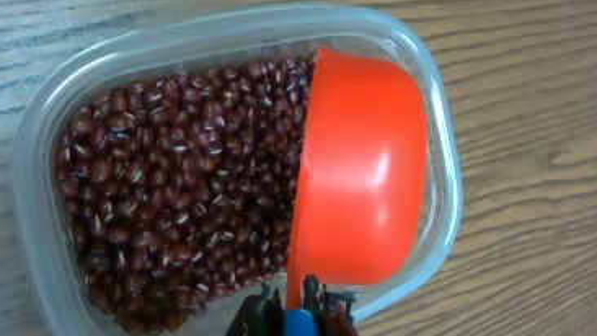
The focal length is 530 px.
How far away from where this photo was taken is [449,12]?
306 mm

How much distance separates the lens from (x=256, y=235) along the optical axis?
0.23 metres

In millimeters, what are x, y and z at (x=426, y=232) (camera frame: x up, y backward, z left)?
(-26, -221, -53)

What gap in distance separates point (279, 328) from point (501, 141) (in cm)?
28.2

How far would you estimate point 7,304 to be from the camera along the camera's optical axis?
0.22 meters

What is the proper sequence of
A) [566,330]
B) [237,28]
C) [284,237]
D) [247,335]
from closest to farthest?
[247,335]
[237,28]
[284,237]
[566,330]

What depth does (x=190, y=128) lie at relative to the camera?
0.21 m

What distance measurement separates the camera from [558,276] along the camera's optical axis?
0.35m

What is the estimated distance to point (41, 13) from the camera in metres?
0.22

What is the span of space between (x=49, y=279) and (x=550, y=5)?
0.34 m

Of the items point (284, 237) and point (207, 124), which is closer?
point (207, 124)

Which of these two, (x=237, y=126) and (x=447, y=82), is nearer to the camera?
(x=237, y=126)

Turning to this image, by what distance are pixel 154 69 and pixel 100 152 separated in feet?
0.12

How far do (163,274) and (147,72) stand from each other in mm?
75

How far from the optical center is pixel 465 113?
12.34 inches

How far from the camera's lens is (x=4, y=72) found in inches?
8.40

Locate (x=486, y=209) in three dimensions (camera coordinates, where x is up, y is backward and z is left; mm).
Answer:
(-25, -323, -115)

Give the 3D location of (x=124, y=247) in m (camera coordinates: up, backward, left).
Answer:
(-0.028, -0.190, 0.061)

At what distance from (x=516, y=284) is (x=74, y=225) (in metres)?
0.27

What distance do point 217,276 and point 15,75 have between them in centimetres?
11.6

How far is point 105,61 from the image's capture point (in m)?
0.16

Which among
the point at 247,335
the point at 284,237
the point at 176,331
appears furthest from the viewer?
the point at 284,237
